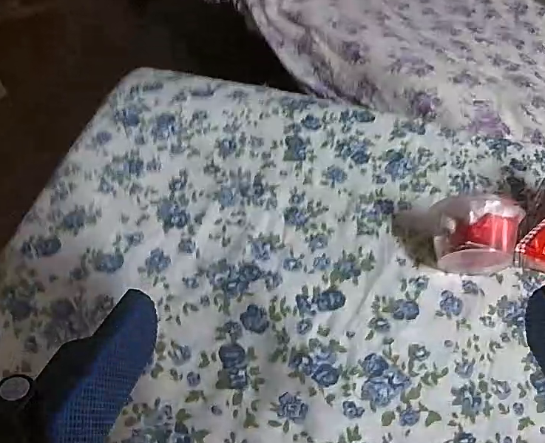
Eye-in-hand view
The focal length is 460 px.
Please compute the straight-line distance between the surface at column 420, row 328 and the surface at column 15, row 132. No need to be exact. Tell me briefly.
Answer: About 114 centimetres, straight-line.
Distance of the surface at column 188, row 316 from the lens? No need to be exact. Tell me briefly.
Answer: 23 centimetres or so.
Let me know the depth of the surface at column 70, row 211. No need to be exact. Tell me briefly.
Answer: About 27 centimetres.
